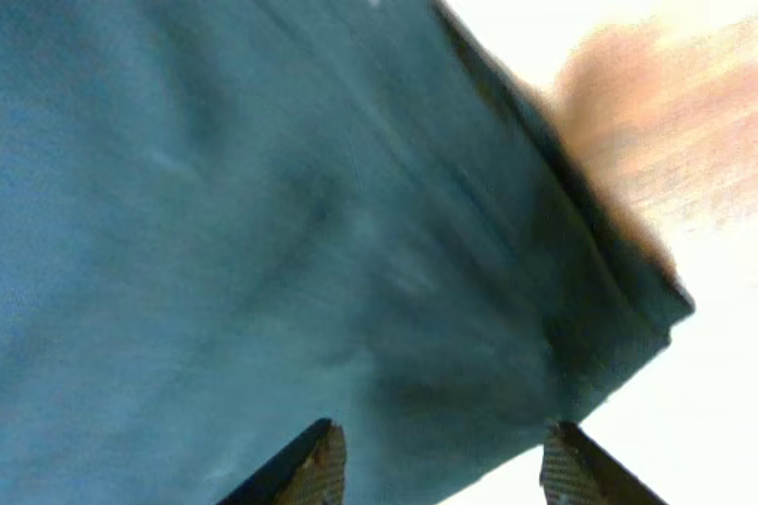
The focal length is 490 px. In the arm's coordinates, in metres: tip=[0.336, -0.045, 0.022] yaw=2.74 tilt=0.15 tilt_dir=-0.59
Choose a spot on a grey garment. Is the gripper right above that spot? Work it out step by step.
Grey garment: pixel (291, 239)
Going straight down, the gripper lands at: (460, 361)
Error right in the picture: about -0.040 m
Error up in the picture: about 0.031 m
Picture right, in the arm's axes = (cos(yaw), sin(yaw)) = (cos(2.74), sin(2.74)) = (-0.920, 0.391)
Picture up, in the arm's axes = (-sin(yaw), cos(yaw)) = (-0.391, -0.920)
Move = error right * picture right + error up * picture up = -0.040 * (-0.920, 0.391) + 0.031 * (-0.391, -0.920) = (0.025, -0.044) m
New position = tip + move = (0.336, -0.045) + (0.025, -0.044) = (0.361, -0.089) m
Distance to move = sqrt(0.025^2 + (-0.044)^2) = 0.051 m
Lined up (within 0.02 m)? 0.051 >= 0.02, so no
